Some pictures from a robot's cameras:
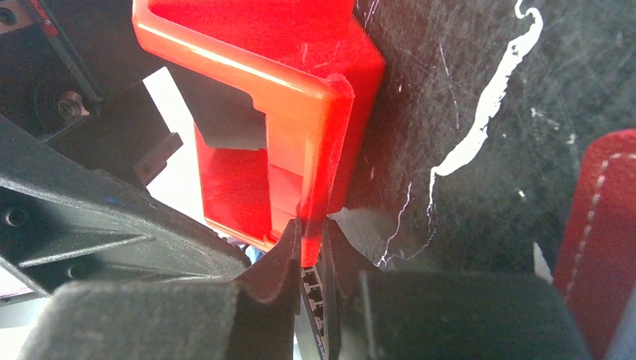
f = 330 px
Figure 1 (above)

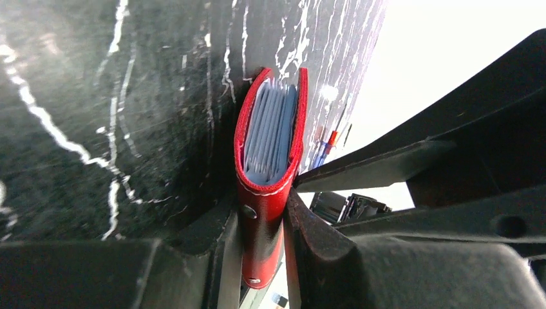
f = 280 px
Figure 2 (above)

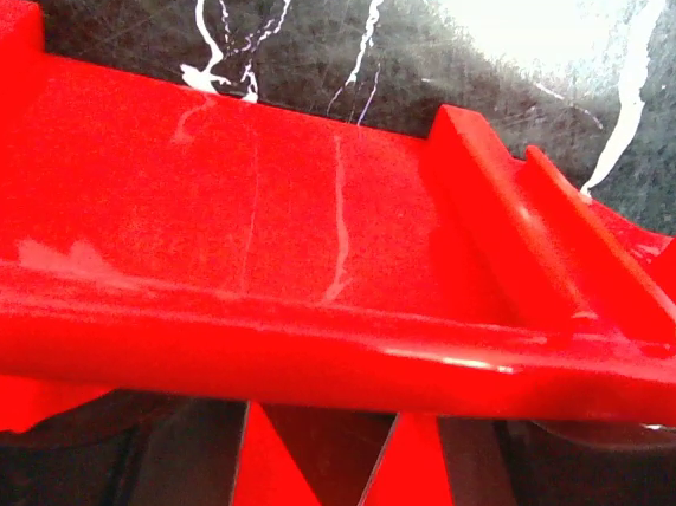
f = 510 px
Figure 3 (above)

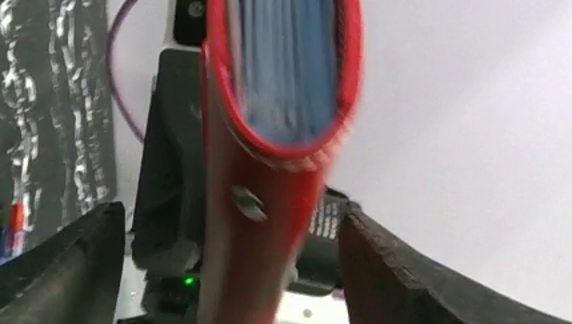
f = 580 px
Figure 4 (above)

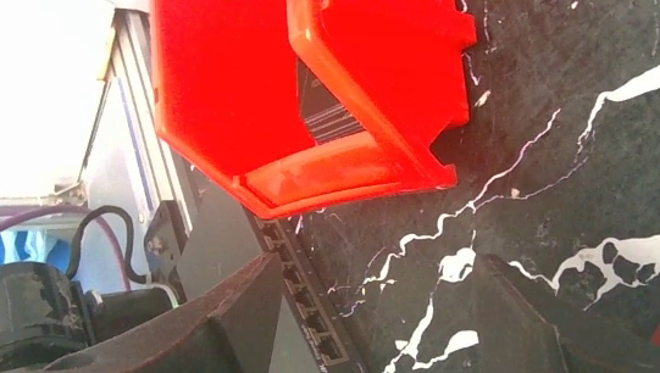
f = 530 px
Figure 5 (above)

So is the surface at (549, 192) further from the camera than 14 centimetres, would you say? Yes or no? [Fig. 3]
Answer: no
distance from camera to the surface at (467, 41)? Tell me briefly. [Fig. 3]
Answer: Depth: 10.8 centimetres.
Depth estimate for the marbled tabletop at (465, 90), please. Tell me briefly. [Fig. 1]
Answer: It's roughly 8.2 centimetres from the lens.
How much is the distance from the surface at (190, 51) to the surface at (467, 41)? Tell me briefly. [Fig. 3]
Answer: The distance is about 5.7 centimetres.
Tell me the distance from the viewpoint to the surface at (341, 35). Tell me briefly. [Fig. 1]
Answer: It's roughly 11.9 centimetres from the lens.
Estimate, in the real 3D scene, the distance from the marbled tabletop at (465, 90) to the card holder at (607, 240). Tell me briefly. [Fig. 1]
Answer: The distance is about 4.7 centimetres.
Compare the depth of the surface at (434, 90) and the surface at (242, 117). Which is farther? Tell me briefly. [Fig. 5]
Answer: My answer is the surface at (242, 117).
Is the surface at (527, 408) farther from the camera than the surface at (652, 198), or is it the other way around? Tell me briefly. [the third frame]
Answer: The surface at (652, 198) is more distant.
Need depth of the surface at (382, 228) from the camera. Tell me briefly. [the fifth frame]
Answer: 23.6 centimetres.
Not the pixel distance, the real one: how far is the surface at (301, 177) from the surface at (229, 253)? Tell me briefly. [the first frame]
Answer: The distance is about 3.8 centimetres.
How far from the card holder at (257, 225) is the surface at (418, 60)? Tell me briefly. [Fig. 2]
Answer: Estimated: 62.9 centimetres.
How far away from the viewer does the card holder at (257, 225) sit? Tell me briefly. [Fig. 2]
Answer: 11.3 centimetres, roughly.
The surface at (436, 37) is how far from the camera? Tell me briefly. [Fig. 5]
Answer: It's roughly 17.8 centimetres from the lens.
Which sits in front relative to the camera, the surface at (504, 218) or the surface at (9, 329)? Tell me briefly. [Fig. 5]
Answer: The surface at (504, 218), I think.
